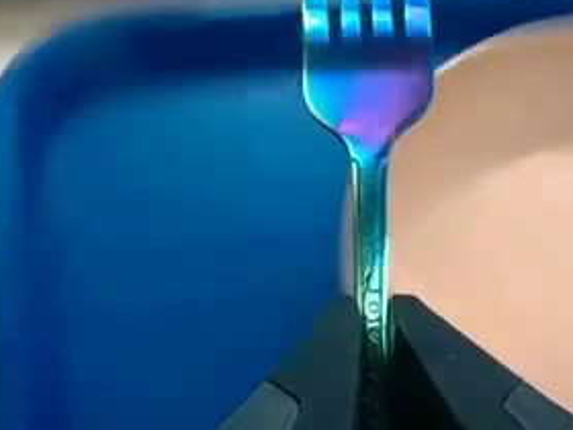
Query: distance camera pixel <385, 330>
[A] 9.4 cm
[B] 15.2 cm
Result: [A]
Query: Pixel <524, 242> is how far from the camera?
[A] 233.8 cm
[B] 56.6 cm
[C] 115.0 cm
[D] 27.9 cm
Result: [D]
Query: Checking: how far is pixel <140, 150> from my camera right now?
[A] 62.2 cm
[B] 29.0 cm
Result: [B]
Query: Could you work out the distance between pixel <524, 242> and pixel <230, 213>?
[A] 4.7 cm
[B] 7.7 cm
[C] 12.5 cm
[D] 20.6 cm
Result: [C]
Query: Who is nearer to the camera, pixel <230, 213> or pixel <248, 15>?
[A] pixel <230, 213>
[B] pixel <248, 15>
Result: [A]
Query: Quick sanity check: pixel <203, 54> more than 40 cm out from the camera?
[A] No
[B] Yes
Result: [A]
